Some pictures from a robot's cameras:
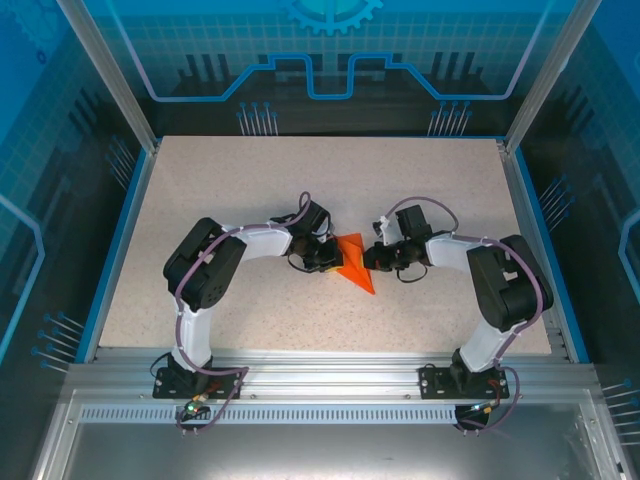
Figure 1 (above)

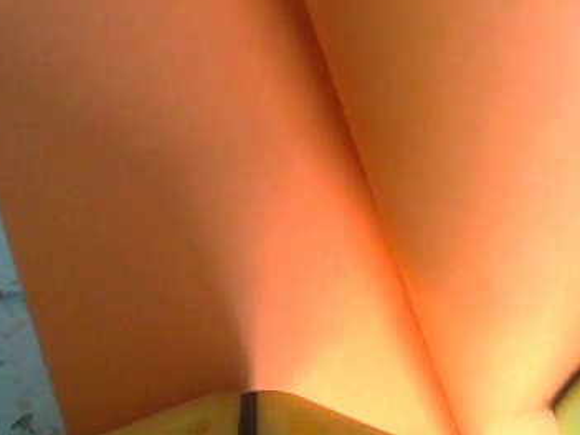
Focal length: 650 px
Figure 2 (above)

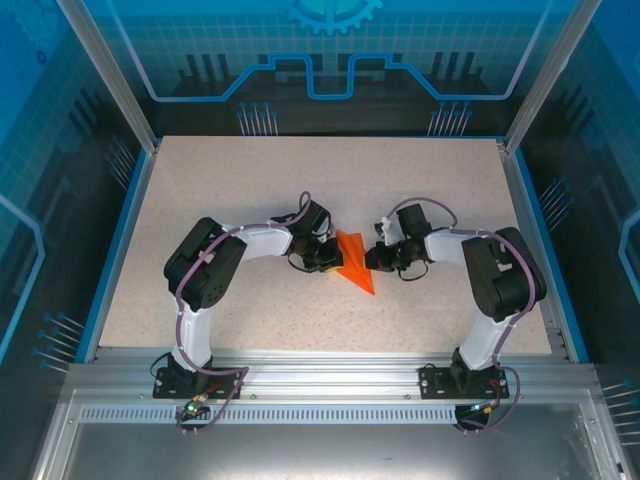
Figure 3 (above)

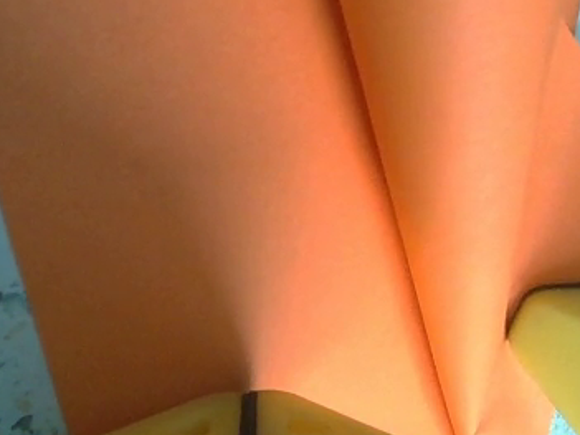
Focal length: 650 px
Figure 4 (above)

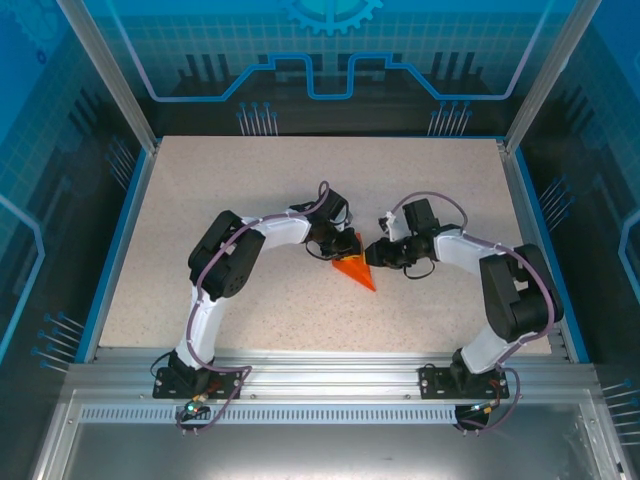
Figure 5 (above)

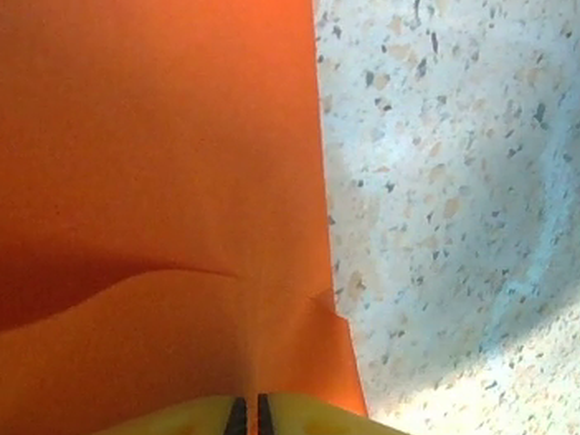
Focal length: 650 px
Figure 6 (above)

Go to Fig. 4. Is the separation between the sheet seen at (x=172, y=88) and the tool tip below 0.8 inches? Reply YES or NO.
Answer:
NO
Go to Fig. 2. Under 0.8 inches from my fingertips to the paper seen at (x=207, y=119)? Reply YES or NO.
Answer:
NO
